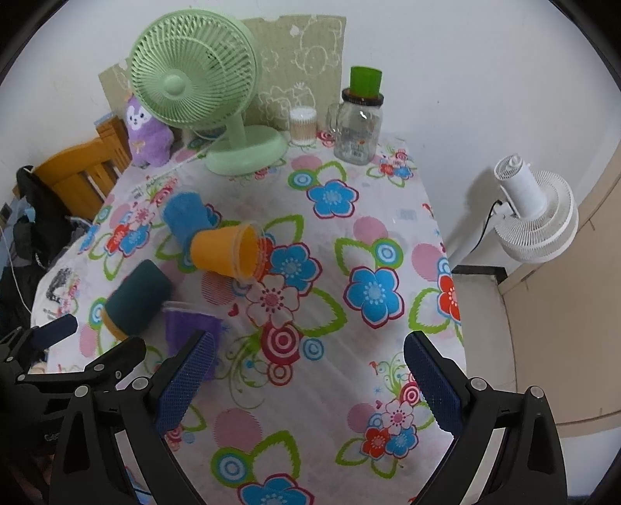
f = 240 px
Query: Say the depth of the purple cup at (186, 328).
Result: 22.6 cm
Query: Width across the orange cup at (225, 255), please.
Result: 6.5 cm
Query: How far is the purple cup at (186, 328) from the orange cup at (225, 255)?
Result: 9.5 cm
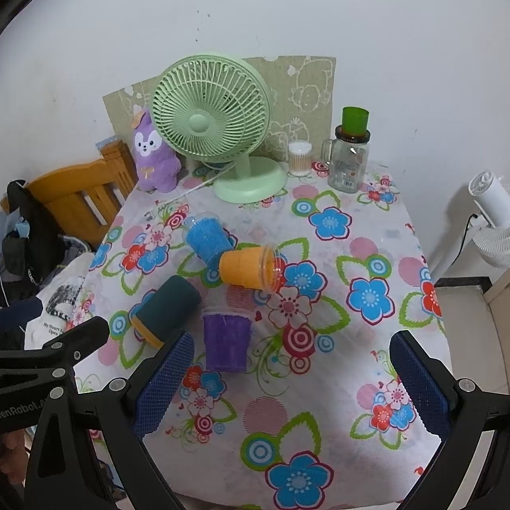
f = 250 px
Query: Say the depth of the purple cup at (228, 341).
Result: 29.1 cm
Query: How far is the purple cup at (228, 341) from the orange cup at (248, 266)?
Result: 11.4 cm
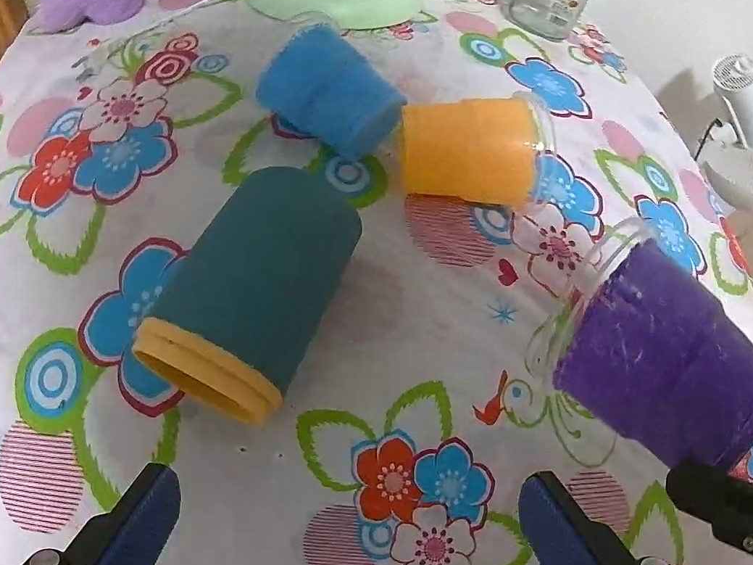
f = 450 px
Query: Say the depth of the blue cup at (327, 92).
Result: 22.3 cm
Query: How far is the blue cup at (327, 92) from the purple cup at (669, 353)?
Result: 21.4 cm
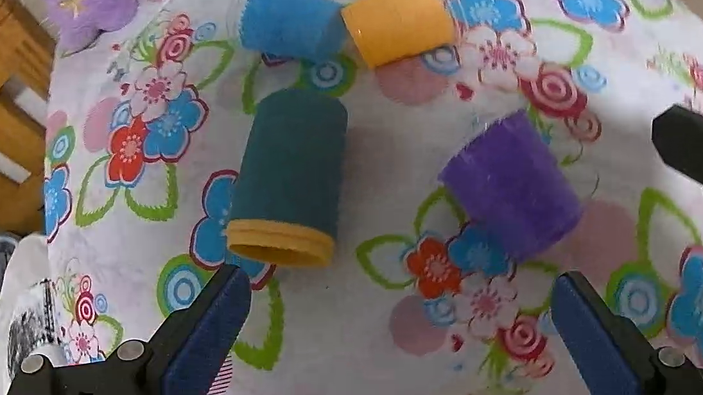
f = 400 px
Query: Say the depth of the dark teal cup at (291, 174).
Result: 22.5 cm
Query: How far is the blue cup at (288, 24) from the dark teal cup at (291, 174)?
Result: 13.2 cm
